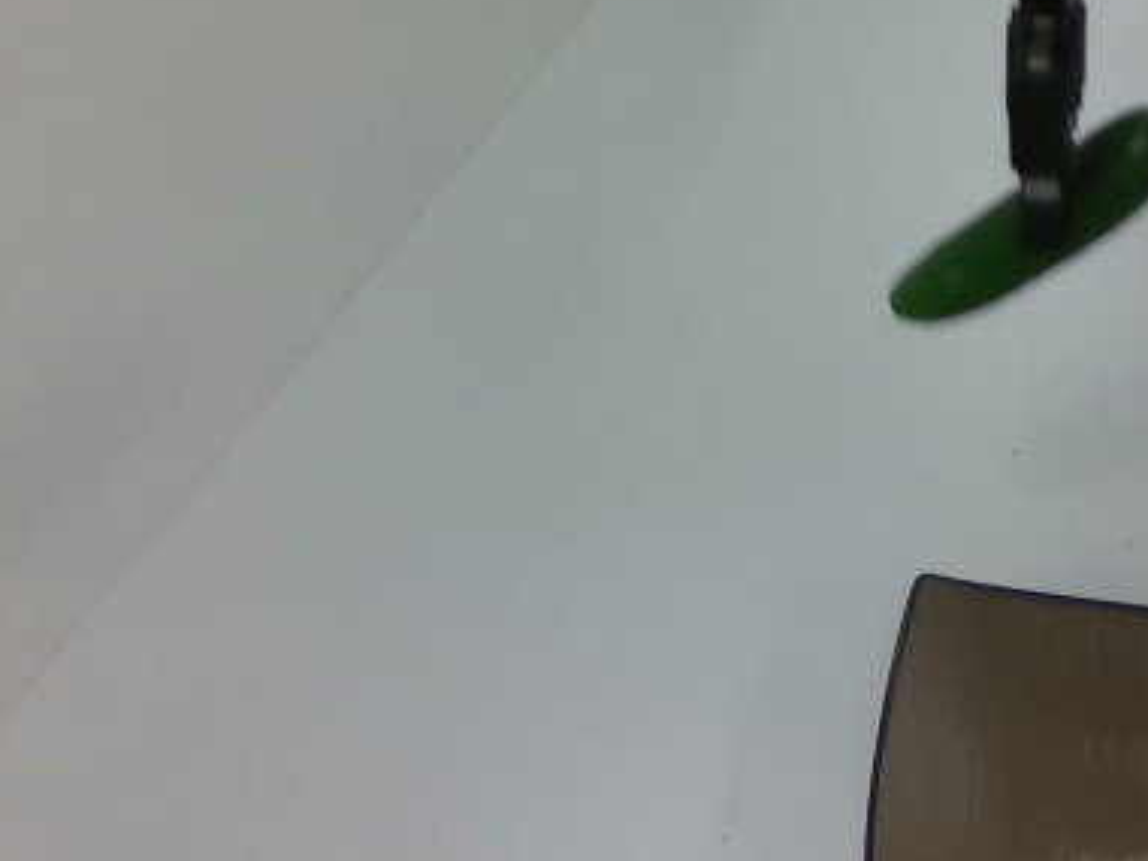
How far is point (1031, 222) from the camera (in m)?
0.87
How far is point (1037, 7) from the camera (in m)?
0.82
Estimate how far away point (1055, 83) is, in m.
0.81
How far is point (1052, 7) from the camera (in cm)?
82.1
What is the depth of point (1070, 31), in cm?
84.2
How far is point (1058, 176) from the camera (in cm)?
86.5
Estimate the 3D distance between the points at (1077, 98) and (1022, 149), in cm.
3.6
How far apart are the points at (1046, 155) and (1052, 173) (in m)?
0.02
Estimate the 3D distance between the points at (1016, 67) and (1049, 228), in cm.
9.3
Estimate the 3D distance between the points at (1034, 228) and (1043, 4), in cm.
10.8
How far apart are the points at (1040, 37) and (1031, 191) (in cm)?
7.8
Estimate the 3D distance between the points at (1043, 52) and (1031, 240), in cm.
10.5
